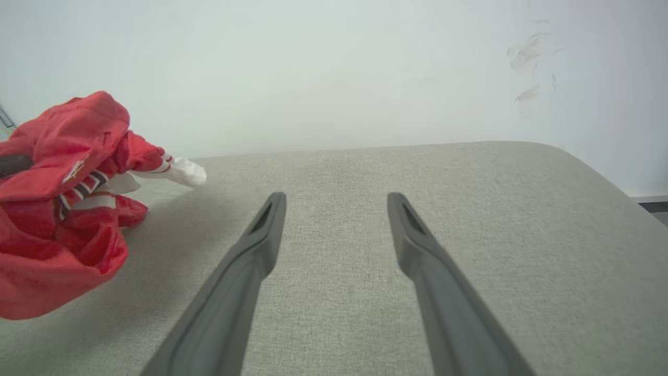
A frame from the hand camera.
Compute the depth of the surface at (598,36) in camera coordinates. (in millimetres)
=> 478 mm
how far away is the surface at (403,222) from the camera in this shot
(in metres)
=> 0.086 m
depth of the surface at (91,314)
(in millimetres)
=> 232 mm
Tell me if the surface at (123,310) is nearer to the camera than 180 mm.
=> nope
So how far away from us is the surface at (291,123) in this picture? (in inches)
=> 25.2 in
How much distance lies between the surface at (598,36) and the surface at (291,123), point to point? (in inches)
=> 26.6 in
